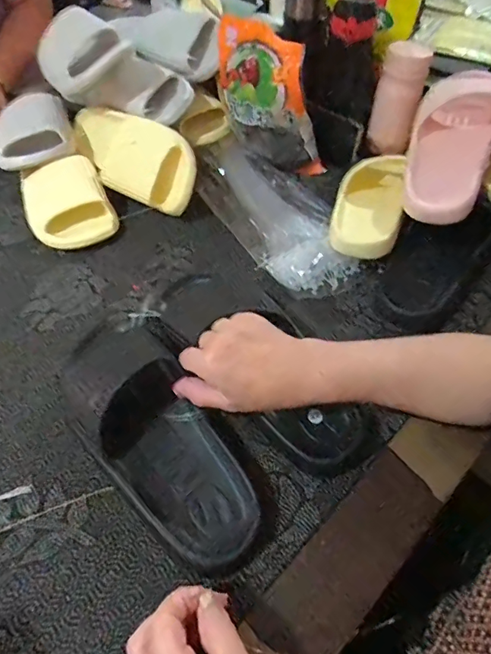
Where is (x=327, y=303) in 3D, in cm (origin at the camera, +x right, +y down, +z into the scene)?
(9.6, -2.9, 53.5)

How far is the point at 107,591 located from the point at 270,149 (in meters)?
0.576

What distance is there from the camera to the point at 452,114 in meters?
0.608

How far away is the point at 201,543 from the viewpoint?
377mm

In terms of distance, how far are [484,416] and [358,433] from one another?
111mm

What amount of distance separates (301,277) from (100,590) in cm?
35.7

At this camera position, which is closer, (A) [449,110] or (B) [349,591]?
(B) [349,591]

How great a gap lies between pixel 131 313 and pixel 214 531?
248 mm

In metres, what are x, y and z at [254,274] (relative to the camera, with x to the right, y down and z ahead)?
(0.012, -0.063, 0.542)

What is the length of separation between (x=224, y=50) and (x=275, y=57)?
114 mm

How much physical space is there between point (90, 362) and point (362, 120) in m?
0.520

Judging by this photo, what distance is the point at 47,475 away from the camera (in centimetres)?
43.8

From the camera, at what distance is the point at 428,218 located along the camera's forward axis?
520mm

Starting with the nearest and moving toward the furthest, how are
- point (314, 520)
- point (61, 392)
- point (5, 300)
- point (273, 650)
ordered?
point (273, 650), point (314, 520), point (61, 392), point (5, 300)

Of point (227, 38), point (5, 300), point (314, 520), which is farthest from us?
point (227, 38)

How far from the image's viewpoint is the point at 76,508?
42.1 cm

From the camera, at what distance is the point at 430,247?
0.559 metres

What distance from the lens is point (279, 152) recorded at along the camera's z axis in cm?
68.3

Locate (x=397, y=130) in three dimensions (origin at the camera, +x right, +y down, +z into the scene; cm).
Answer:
(22.9, -29.6, 66.3)

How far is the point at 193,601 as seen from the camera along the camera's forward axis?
332mm

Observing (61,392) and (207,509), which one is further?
(61,392)

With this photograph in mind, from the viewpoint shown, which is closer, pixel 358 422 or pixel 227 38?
pixel 358 422

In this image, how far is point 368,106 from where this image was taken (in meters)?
0.684
